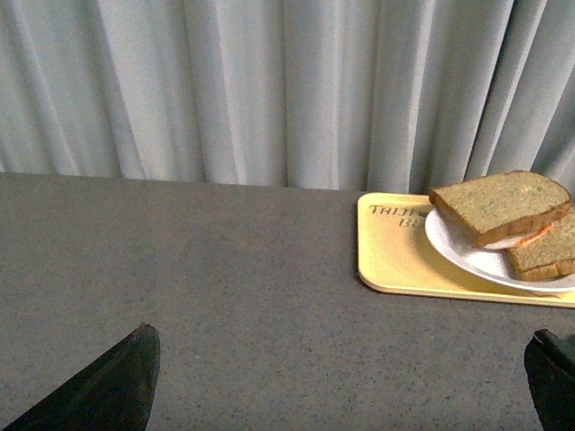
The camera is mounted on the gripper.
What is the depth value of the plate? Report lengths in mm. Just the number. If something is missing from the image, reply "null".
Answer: 531
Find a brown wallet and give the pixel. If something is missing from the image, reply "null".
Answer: null
